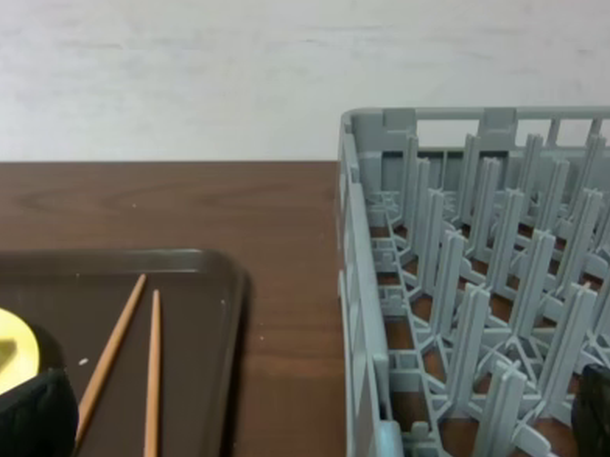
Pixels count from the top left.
Q1. If I wanted my jaws lined up with the tray at pixel column 210, row 286, how far would I slide sideways, in cm? Just the number. Use signs: + is left.
A1. +8.3

Q2. remaining TCP advance to the chopsticks at pixel column 153, row 373, in cm? Just the number.
A2. 17.6

Q3. How far does the hand need to go straight ahead to be even with the tray at pixel column 210, row 286, in cm? Just the number.
A3. 27.0

